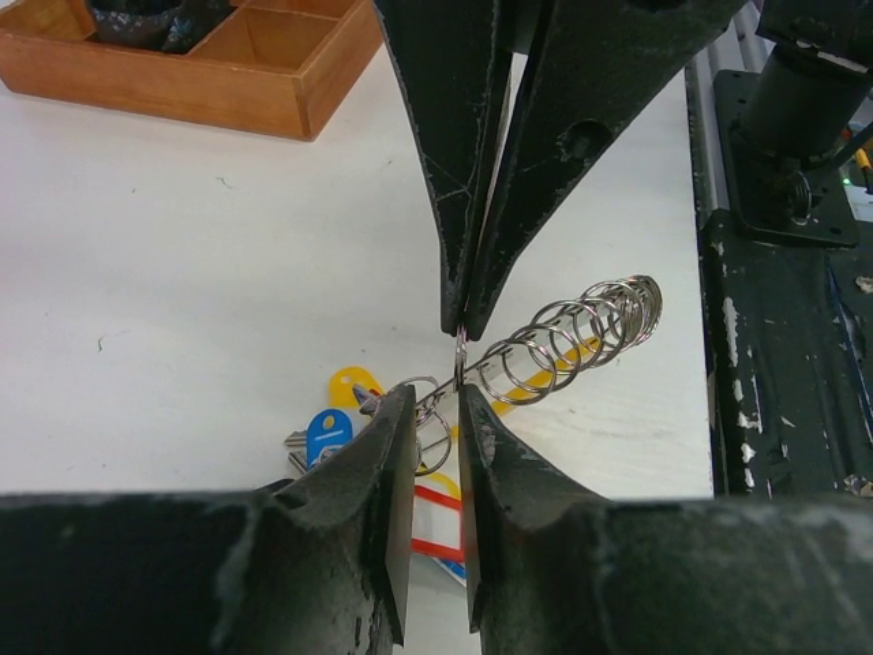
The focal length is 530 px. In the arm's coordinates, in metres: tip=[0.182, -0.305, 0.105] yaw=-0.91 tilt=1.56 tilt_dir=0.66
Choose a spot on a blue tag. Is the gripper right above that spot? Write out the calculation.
Blue tag: at (329, 433)
Going straight down, the gripper lands at: (444, 514)
Offset right in the image ≈ -0.049 m
Offset up in the image ≈ 0.029 m
Image right, in the arm's axes = (cos(yaw), sin(yaw)) = (cos(-0.91), sin(-0.91)) = (0.614, -0.790)
Image up, in the arm's axes = (-sin(yaw), cos(yaw)) = (0.790, 0.614)
Move = offset right × image right + offset up × image up = -0.049 × (0.614, -0.790) + 0.029 × (0.790, 0.614) = (-0.007, 0.057) m
Target = tip + move = (0.182, -0.305) + (-0.007, 0.057) = (0.175, -0.248) m
Length of the move = √((-0.007)² + 0.057²) = 0.057 m
Lined up (within 0.02 m)? 0.057 ≥ 0.02, so no
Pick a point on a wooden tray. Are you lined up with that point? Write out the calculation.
Wooden tray: at (274, 71)
Going straight down, the gripper lands at: (444, 514)
Offset right in the image ≈ -0.109 m
Offset up in the image ≈ 0.269 m
Image right, in the arm's axes = (cos(yaw), sin(yaw)) = (cos(-0.91), sin(-0.91)) = (0.614, -0.790)
Image up, in the arm's axes = (-sin(yaw), cos(yaw)) = (0.790, 0.614)
Move = offset right × image right + offset up × image up = -0.109 × (0.614, -0.790) + 0.269 × (0.790, 0.614) = (0.146, 0.251) m
Target = tip + move = (0.182, -0.305) + (0.146, 0.251) = (0.328, -0.054) m
Length of the move = √(0.146² + 0.251²) = 0.290 m
Lined up (within 0.02 m)? 0.290 ≥ 0.02, so no
